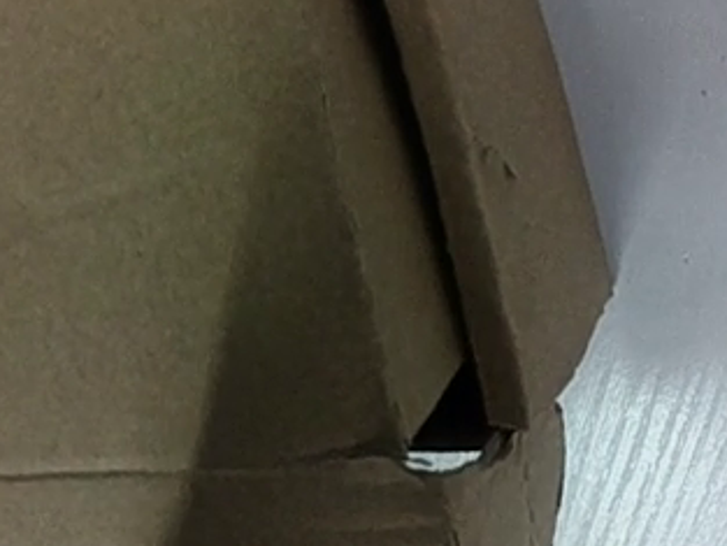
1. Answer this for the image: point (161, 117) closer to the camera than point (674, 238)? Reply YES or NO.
YES
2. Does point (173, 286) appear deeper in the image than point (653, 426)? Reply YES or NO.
NO
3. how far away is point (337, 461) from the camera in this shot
Approximately 7.2 centimeters.
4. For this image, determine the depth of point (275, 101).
It's roughly 7.1 centimeters from the lens.
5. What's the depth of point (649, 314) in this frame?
I'd estimate 13.6 centimeters.
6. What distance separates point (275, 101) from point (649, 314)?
~9.1 centimeters
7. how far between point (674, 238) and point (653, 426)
Around 3.6 centimeters, point to point.
